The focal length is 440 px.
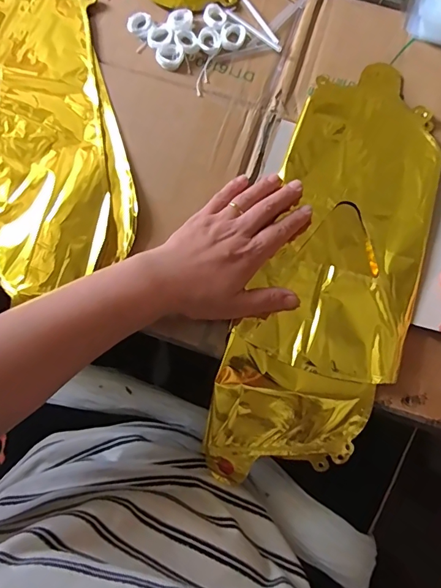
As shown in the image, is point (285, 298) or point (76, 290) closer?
point (76, 290)

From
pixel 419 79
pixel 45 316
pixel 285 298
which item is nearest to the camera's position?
pixel 45 316

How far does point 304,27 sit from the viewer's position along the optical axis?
0.47 m

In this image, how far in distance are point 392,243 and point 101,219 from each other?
0.865 feet

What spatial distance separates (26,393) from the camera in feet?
1.07

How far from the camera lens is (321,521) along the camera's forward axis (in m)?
0.44

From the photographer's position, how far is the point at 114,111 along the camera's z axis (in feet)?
1.45

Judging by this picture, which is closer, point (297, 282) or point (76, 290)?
point (76, 290)

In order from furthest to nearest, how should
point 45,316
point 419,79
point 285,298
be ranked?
point 419,79 → point 285,298 → point 45,316

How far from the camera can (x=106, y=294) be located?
335 mm

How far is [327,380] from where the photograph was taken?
37.4 centimetres

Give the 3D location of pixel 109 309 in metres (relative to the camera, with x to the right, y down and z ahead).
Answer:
(-0.082, 0.011, 0.337)

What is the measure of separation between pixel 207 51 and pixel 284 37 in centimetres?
8.6

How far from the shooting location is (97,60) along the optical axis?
1.507 feet

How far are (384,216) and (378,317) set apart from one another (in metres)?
0.10

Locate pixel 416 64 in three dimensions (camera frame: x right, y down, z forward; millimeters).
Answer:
(211, -247, 456)

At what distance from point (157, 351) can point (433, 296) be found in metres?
0.70

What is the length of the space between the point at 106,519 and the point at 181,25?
470mm

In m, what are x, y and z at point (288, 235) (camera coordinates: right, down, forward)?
(0.060, -0.051, 0.383)

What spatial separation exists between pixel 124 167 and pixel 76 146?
0.182ft

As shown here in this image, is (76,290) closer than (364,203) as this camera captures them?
Yes

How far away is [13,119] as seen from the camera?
1.442ft

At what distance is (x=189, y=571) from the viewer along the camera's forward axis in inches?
13.67
